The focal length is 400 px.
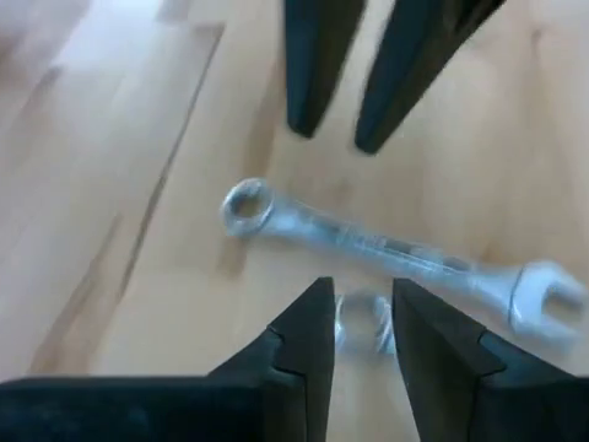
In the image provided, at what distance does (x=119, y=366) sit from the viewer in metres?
0.140

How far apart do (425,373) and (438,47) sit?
0.072 metres

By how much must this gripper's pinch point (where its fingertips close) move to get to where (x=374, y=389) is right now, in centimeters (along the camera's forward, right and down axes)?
(2.1, 0.7, 3.6)

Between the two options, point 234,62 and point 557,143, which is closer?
point 557,143

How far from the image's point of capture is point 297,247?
15.8 cm

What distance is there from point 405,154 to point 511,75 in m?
0.081

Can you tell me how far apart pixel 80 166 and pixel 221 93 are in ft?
0.244

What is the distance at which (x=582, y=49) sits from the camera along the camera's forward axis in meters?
0.206

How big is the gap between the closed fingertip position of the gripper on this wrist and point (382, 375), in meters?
0.041

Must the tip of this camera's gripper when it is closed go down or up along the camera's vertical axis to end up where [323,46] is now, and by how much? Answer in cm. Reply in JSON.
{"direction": "up", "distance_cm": 6.4}

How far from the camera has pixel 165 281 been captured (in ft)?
0.510

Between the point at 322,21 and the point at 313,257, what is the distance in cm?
8.6

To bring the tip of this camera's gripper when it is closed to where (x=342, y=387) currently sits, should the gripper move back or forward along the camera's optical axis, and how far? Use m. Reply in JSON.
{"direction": "forward", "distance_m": 0.022}

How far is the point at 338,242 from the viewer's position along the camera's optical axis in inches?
6.20

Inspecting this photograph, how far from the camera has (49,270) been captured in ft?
0.532

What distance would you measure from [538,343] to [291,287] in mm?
90

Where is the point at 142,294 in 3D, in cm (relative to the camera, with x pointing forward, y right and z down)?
(15.4, -5.6, 2.7)

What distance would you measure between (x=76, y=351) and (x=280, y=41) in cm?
18.2

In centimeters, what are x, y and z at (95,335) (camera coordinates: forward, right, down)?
(14.7, -7.1, 4.1)

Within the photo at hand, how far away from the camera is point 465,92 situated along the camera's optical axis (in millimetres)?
195

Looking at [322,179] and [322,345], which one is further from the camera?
[322,179]

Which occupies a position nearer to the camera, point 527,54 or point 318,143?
point 318,143

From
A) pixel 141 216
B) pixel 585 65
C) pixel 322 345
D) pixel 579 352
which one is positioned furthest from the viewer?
pixel 585 65

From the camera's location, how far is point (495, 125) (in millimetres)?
183

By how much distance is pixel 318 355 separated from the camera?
0.065 m

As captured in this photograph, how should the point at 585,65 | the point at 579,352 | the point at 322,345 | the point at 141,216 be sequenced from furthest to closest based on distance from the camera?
1. the point at 585,65
2. the point at 141,216
3. the point at 579,352
4. the point at 322,345

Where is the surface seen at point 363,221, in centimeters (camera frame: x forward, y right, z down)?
(16.2, 2.9, 0.0)
